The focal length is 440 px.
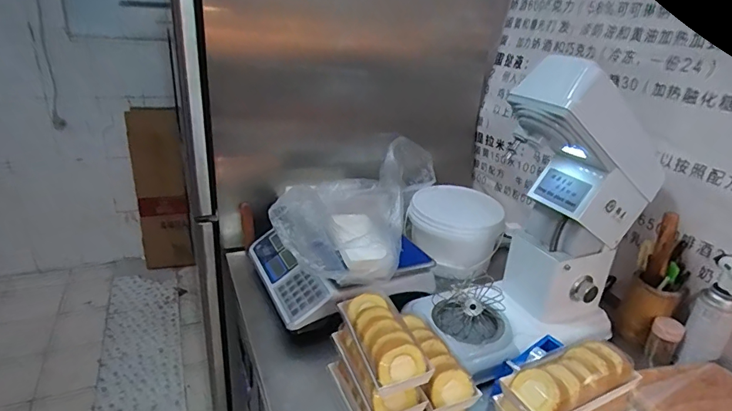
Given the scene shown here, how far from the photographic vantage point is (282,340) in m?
0.89

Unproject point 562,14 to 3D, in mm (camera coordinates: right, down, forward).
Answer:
(463, -449, 1042)

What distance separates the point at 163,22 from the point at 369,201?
1.15m

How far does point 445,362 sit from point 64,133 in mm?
2065

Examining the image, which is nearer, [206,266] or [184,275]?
[206,266]

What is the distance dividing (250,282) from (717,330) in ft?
3.25

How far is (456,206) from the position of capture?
111.4cm

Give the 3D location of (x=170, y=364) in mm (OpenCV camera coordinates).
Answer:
(-780, 637, 1765)

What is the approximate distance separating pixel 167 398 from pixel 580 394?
1.54 m

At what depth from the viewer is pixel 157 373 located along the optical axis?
172.6 cm

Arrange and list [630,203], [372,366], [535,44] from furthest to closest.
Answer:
1. [535,44]
2. [630,203]
3. [372,366]

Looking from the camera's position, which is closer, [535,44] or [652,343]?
[652,343]

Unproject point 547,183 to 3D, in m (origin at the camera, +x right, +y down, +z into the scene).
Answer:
(0.348, -0.042, 0.850)

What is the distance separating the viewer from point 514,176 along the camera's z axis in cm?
124.3

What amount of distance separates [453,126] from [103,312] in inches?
67.70

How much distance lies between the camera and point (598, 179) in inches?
31.44

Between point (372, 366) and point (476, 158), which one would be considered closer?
point (372, 366)

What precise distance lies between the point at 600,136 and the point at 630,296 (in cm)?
39.4

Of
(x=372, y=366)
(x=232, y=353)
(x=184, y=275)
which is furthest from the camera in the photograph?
(x=184, y=275)

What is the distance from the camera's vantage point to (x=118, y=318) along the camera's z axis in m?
1.94

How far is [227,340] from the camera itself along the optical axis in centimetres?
126.2

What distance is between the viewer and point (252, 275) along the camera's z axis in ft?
3.75

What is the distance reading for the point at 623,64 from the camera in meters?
0.92
